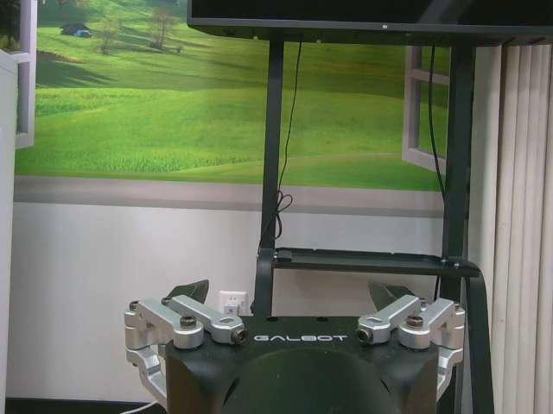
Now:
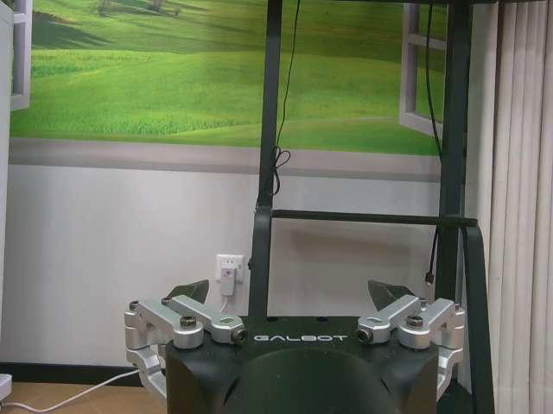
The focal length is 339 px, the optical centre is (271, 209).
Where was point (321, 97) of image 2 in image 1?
[324, 133]
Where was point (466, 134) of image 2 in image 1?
[469, 170]
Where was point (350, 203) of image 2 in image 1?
[352, 239]
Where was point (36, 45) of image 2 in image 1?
[40, 84]
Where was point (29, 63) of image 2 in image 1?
[34, 102]
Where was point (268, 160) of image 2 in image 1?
[270, 204]
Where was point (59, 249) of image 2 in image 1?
[63, 286]
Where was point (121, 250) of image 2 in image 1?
[125, 287]
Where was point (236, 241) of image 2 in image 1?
[238, 278]
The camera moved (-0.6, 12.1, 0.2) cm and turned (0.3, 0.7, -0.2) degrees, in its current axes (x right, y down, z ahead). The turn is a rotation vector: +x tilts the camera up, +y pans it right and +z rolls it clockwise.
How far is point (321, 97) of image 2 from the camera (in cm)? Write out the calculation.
Match in image 1: (324, 133)
Lens distortion: small
Corrected for the turn = (324, 133) rotated by (-0.3, -0.7, 0.2) degrees = (320, 135)
Disparity in y = 135 - 97 = 38 px
Pixels from centre = 135 - 209 = -74 px
Depth = (focal length * move down - pixels from centre * move ahead) / disparity = (339 * 12.1 - (-74) * 0.2) / 38 = (4101.9 - (-14.8)) / 38 = 4116.7 / 38 = 108.3 cm
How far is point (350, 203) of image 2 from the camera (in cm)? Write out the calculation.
Match in image 1: (352, 239)
Lens distortion: small
Corrected for the turn = (352, 239) rotated by (-0.3, -0.7, 0.2) degrees = (348, 241)
Disparity in y = 241 - 203 = 38 px
Pixels from centre = 241 - 209 = 32 px
Depth = (focal length * move down - pixels from centre * move ahead) / disparity = (339 * 12.1 - 32 * 0.2) / 38 = (4101.9 - 6.4) / 38 = 4095.5 / 38 = 107.8 cm
